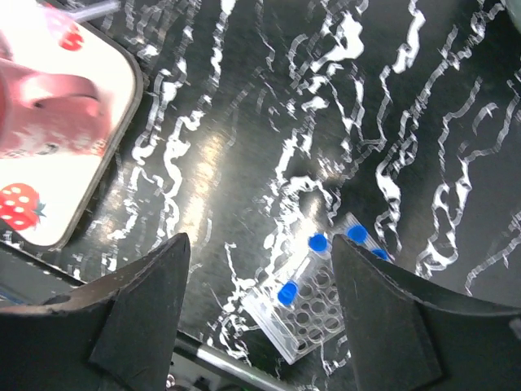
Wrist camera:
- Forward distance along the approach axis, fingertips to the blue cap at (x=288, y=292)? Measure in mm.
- Close to 18 millimetres.
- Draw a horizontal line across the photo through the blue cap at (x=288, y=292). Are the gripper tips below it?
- No.
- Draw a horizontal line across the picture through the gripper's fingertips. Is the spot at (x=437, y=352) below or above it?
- The spot at (x=437, y=352) appears below the gripper's fingertips in the picture.
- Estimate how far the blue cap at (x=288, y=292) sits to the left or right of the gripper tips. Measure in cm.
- 2.0 centimetres to the right to line up with the blue cap at (x=288, y=292).
